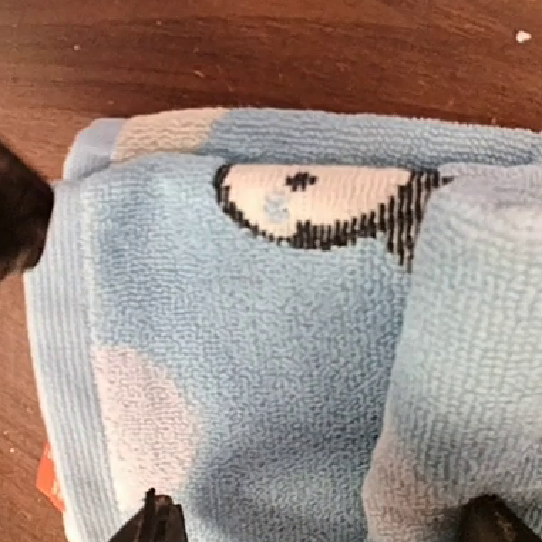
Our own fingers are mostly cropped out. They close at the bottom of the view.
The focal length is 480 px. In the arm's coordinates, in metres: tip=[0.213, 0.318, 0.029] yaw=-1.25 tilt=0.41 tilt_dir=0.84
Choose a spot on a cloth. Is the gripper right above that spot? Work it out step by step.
Cloth: pixel (327, 329)
Spot straight below the gripper: (326, 510)
Gap right in the image ~ 0.001 m
Gap up in the image ~ 0.042 m
Image right, in the arm's axes = (cos(yaw), sin(yaw)) = (cos(-1.25), sin(-1.25)) = (0.315, -0.949)
Image up, in the arm's axes = (-sin(yaw), cos(yaw)) = (0.949, 0.315)
Move = gap right * image right + gap up * image up = 0.001 * (0.315, -0.949) + 0.042 * (0.949, 0.315) = (0.040, 0.012) m
Target = tip + move = (0.213, 0.318) + (0.040, 0.012) = (0.253, 0.330) m
Length of the move = sqrt(0.040**2 + 0.012**2) = 0.042 m
Lined up (within 0.02 m)? 0.042 >= 0.02, so no
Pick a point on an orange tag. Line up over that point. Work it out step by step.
Orange tag: pixel (46, 480)
Spot straight below the gripper: (326, 510)
Gap right in the image ~ -0.094 m
Gap up in the image ~ -0.015 m (measured parallel to the ground, though from here the point appears above the landing spot)
Image right, in the arm's axes = (cos(yaw), sin(yaw)) = (cos(-1.25), sin(-1.25)) = (0.315, -0.949)
Image up, in the arm's axes = (-sin(yaw), cos(yaw)) = (0.949, 0.315)
Move = gap right * image right + gap up * image up = -0.094 * (0.315, -0.949) + (-0.015) * (0.949, 0.315) = (-0.044, 0.084) m
Target = tip + move = (0.213, 0.318) + (-0.044, 0.084) = (0.169, 0.402) m
Length of the move = sqrt((-0.044)**2 + 0.084**2) = 0.095 m
Lined up already (within 0.02 m)? 0.095 >= 0.02, so no
